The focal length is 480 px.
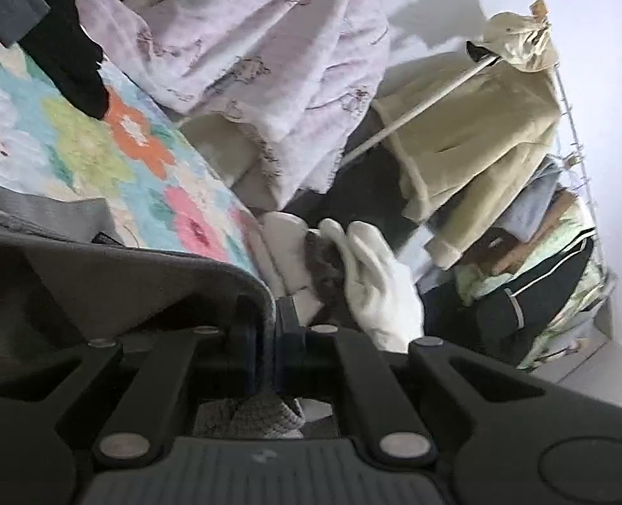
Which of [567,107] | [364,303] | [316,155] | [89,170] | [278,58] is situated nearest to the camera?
[89,170]

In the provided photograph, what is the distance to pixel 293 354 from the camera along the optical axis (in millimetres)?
104

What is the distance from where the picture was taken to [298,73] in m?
0.954

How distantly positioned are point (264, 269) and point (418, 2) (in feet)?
3.896

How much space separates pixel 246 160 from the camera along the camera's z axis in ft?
3.964

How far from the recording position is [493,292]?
1713 mm

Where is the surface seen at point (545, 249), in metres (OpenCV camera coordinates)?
(0.875, 0.011, 1.635)

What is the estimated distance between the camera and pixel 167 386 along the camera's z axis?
7.8 cm

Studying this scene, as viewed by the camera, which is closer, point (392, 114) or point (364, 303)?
point (364, 303)

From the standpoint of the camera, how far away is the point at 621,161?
215.1cm

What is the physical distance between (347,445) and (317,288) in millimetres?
753

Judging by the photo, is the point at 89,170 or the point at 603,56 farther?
the point at 603,56

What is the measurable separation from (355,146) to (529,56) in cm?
67.0

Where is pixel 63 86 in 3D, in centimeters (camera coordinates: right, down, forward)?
(-29.2, -19.3, 48.8)

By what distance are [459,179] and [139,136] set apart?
964 mm

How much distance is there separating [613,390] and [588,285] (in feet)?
4.570

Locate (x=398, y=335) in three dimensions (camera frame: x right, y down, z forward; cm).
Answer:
(15.7, 14.8, 83.5)

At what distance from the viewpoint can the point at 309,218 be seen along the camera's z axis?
142.8 cm

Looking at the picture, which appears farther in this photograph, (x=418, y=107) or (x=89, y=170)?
(x=418, y=107)

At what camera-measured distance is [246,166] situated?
1.214 meters

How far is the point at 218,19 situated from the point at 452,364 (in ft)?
3.069

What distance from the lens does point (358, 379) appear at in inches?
3.31

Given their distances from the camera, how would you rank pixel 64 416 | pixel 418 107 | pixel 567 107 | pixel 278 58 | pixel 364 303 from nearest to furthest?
pixel 64 416 → pixel 364 303 → pixel 278 58 → pixel 418 107 → pixel 567 107
